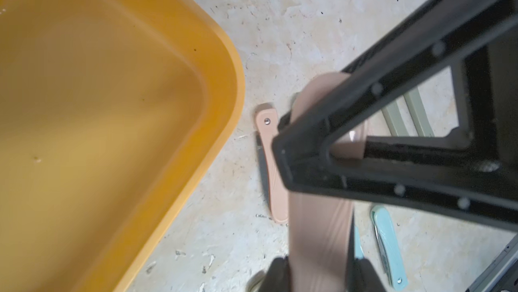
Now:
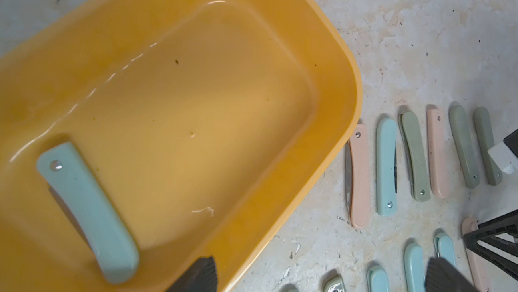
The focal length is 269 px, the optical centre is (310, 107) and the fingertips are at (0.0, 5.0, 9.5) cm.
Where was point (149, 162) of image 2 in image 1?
out of view
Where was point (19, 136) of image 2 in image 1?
out of view
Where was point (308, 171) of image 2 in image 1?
[186, 177]
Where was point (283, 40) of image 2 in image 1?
[151, 25]
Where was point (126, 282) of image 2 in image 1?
out of view
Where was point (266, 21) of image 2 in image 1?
[123, 3]
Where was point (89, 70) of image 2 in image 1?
out of view
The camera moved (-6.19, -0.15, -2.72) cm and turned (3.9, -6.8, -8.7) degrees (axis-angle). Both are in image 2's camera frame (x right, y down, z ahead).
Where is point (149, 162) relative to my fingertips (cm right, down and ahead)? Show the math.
In image 1: out of view, so can't triangulate
Depth by eye ≈ 20.3 cm
Right of the camera ≈ -12.1 cm
Down from the camera ≈ 3.8 cm
From the fingertips = (right, down, depth) - fingertips = (-12.1, 3.8, 20.3) - (0.0, 5.0, 9.5) = (-12.1, -1.2, 10.8) cm
Between the fingers? no
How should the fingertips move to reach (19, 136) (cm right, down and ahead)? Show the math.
In image 1: out of view, so can't triangulate
Depth by eye ≈ 17.0 cm
Right of the camera = (x - centre x) * depth / focal length = (19 - 310) * 17.0 / 269 = -18.4 cm
Down from the camera = (y - centre y) * depth / focal length = (136 - 107) * 17.0 / 269 = 1.8 cm
From the fingertips = (right, down, depth) - fingertips = (-18.4, 1.8, 17.0) - (0.0, 5.0, 9.5) = (-18.4, -3.2, 7.5) cm
Between the fingers? no
